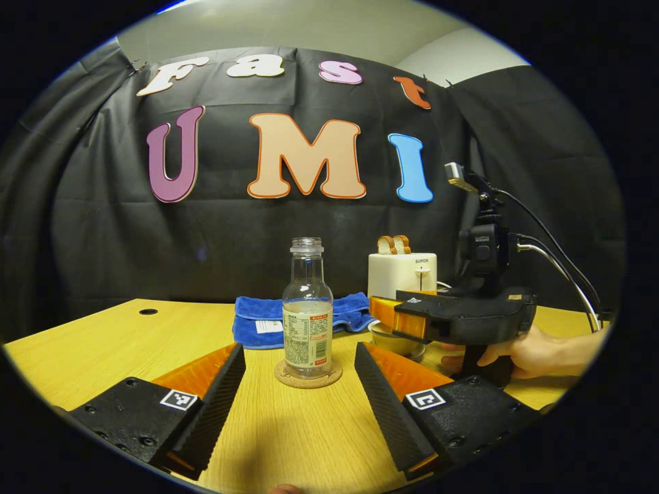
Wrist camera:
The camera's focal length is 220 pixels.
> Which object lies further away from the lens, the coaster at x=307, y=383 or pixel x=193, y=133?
pixel x=193, y=133
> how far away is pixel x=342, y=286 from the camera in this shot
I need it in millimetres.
636 mm
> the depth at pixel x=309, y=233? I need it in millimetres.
602 mm
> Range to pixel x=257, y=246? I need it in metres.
0.569 m
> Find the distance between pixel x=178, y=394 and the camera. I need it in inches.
2.2 in
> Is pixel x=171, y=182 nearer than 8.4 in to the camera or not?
no
